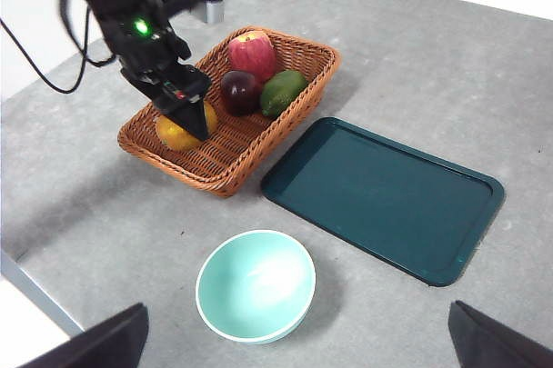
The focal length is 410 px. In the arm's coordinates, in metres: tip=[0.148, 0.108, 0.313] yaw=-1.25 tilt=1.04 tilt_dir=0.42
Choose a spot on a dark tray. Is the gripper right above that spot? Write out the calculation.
Dark tray: at (382, 195)
Going straight down, the gripper lands: below the picture
Offset right in the picture ≈ 0.057 m
Offset up in the picture ≈ 0.279 m
Picture right, in the arm's axes = (cos(yaw), sin(yaw)) = (cos(-1.25), sin(-1.25)) = (0.315, -0.949)
Picture up, in the arm's axes = (-sin(yaw), cos(yaw)) = (0.949, 0.315)
Move = offset right × picture right + offset up × picture up = 0.057 × (0.315, -0.949) + 0.279 × (0.949, 0.315) = (0.283, 0.034) m
Target = tip + move = (0.148, 0.108) + (0.283, 0.034) = (0.431, 0.142) m
Length of the move = √(0.283² + 0.034²) = 0.285 m
Lined up (within 0.02 m)? 0.285 ≥ 0.02, so no
